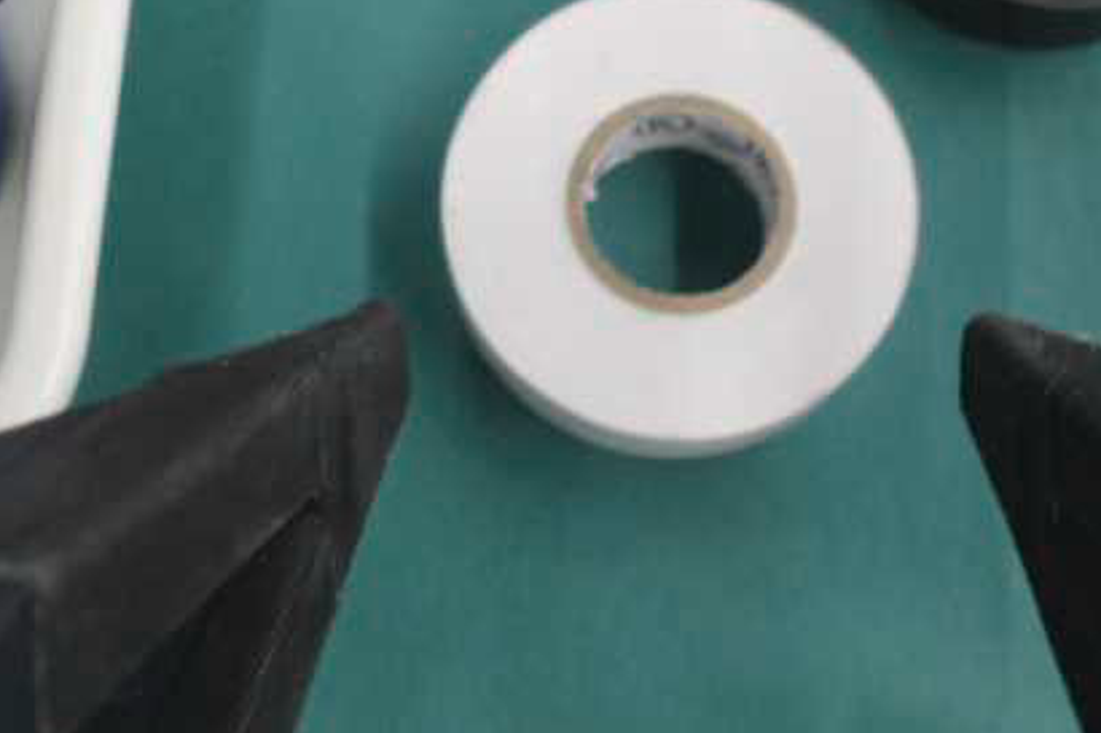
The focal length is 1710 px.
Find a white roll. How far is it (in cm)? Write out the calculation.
Pixel: (712, 71)
Edges: (510, 383), (844, 49)
Span in pixels = sqrt((844 - 510)^2 + (383 - 49)^2) = 472 px
True span ≈ 7.6 cm
Depth = focal length * true span / span in pixels = 1710 * 7.6 / 472 = 27.5 cm
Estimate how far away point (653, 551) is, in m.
0.271
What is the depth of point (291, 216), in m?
0.281
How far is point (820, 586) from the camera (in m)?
0.272
